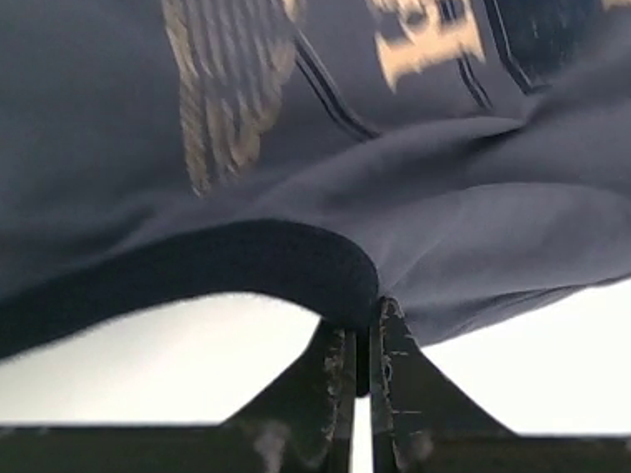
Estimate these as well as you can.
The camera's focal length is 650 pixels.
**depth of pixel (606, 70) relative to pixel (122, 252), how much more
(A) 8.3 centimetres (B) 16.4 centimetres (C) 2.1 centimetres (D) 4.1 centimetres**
D

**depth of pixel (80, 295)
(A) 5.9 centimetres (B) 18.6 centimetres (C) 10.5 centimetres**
B

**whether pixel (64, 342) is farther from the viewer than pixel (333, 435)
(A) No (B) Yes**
B

